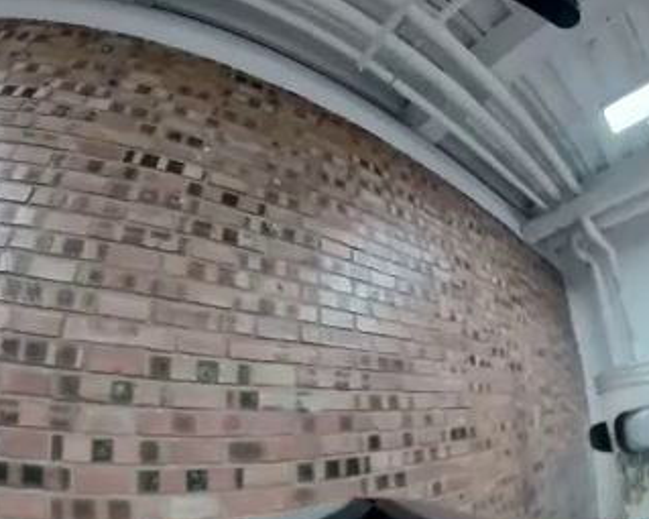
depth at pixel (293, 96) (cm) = 124
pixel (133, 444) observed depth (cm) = 47
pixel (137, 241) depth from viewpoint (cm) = 67
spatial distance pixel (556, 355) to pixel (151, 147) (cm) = 232
